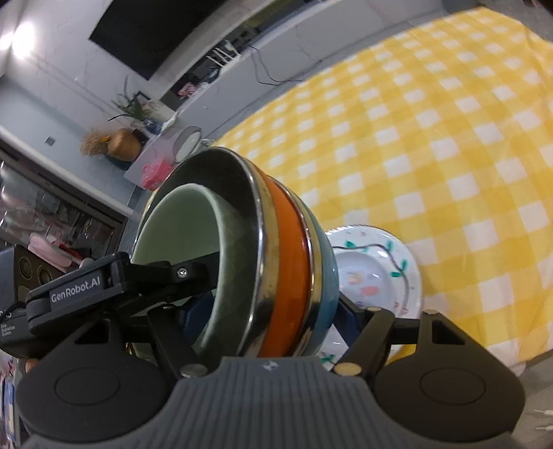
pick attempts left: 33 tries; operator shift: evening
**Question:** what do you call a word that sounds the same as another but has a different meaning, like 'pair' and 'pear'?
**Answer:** a homophone

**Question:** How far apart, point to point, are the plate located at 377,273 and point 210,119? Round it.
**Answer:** About 2.0 m apart.

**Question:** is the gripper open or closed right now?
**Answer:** It's partly open, with the stacked bowls between its fingers.

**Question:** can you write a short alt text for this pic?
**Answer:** A black gripper with a stack of colorful bowls above a yellow checked cloth and a patterned plate.

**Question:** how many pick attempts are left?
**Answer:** 33 tries

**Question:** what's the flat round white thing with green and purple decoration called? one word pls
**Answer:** plate

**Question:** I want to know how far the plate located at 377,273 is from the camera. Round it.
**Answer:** Close to 0.2 m.

